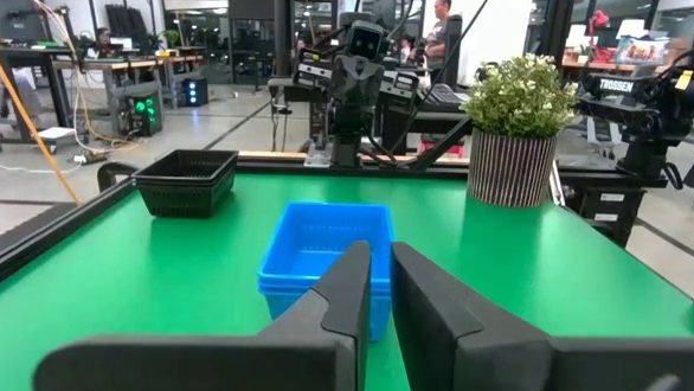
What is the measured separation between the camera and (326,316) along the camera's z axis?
64 mm

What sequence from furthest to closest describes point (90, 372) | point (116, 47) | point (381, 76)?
point (116, 47), point (381, 76), point (90, 372)

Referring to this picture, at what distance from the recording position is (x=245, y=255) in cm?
46.9

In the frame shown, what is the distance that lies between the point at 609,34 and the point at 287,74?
5.094 metres

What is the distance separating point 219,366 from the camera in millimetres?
35

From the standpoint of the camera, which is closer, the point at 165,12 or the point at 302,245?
the point at 302,245

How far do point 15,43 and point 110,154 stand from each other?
1.321 metres

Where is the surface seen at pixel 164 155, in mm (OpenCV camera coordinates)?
(-298, -64, 619)

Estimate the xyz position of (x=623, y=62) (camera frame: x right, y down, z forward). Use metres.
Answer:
(3.192, -1.537, 4.408)

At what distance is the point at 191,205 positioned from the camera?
545mm

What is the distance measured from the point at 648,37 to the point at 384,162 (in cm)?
518.2

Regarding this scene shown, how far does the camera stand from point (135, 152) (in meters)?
3.808

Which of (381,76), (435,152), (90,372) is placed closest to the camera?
(90,372)

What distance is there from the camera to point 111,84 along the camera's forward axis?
14.143 feet

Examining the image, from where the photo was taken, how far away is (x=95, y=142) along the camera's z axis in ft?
13.172

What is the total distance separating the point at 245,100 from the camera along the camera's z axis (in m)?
5.995

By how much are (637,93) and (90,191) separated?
326.9cm

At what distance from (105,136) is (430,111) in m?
4.069

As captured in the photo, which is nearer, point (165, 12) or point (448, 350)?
point (448, 350)

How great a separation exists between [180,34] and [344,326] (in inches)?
226.06

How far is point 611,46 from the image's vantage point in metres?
4.620

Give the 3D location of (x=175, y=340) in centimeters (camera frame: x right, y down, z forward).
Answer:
(-1.6, 1.3, 3.5)

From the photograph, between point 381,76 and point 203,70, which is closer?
point 381,76
